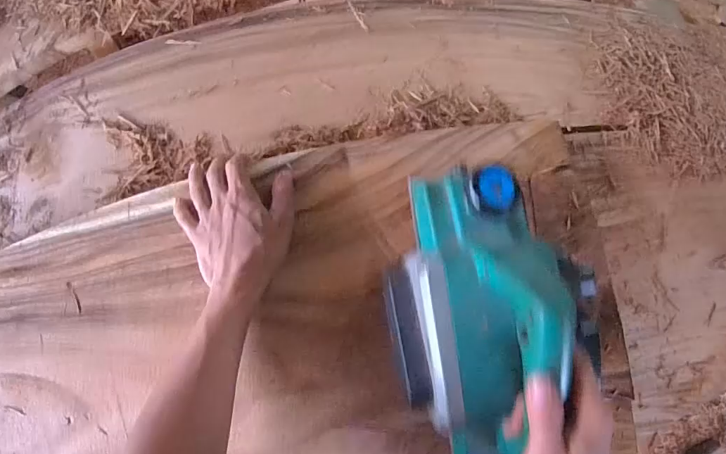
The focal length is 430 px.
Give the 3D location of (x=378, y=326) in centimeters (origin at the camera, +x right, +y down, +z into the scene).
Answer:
(1.5, 9.6, 41.5)

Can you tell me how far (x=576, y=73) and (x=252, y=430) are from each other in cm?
63.1

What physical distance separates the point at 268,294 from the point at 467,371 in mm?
203

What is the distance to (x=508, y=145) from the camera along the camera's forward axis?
47.5cm

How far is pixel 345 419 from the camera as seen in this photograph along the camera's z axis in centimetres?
38.9

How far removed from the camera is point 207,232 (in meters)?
0.40

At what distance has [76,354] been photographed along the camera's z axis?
1.268 ft

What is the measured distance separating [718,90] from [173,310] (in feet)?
3.14

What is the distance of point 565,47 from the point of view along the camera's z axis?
1.891 feet

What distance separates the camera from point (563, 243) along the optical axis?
1.419 feet

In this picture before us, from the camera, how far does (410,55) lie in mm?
546

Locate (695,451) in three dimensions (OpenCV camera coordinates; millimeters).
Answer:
(1319, 881, 1183)

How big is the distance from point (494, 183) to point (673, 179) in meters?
0.40

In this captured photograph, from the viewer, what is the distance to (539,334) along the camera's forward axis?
250 mm

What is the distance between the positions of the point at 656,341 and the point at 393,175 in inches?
15.81

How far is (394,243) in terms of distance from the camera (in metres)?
0.44

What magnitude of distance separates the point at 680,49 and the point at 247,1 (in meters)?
0.78

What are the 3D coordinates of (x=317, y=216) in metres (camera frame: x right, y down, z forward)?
(-0.047, -0.011, 0.438)
